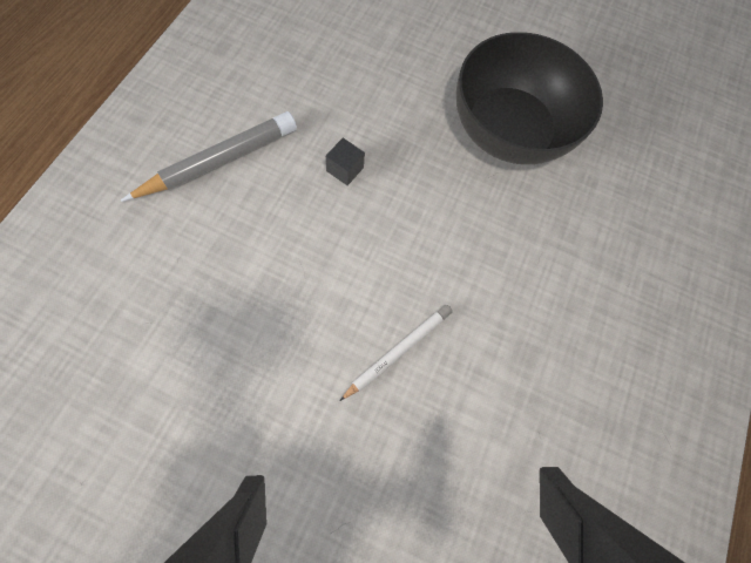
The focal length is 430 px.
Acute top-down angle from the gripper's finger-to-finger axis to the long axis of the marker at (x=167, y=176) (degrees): 31
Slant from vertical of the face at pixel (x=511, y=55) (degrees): 19
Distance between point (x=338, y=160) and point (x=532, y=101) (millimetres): 188
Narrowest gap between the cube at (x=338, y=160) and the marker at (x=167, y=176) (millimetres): 42
